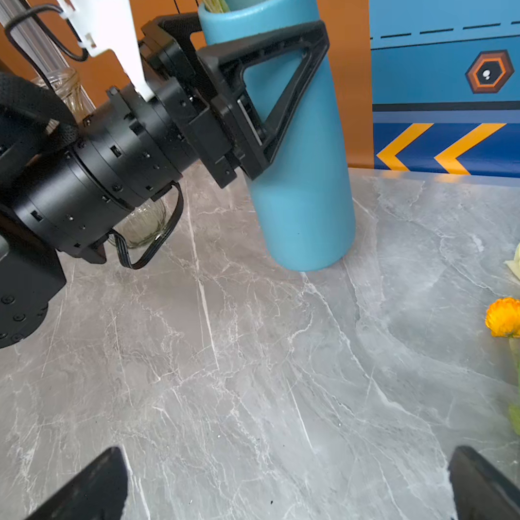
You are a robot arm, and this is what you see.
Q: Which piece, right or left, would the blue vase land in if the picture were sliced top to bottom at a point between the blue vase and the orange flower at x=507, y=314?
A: left
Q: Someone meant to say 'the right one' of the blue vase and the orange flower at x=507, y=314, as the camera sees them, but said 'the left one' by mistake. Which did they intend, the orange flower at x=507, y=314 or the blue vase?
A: the orange flower
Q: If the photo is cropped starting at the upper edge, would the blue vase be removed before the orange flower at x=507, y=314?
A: yes
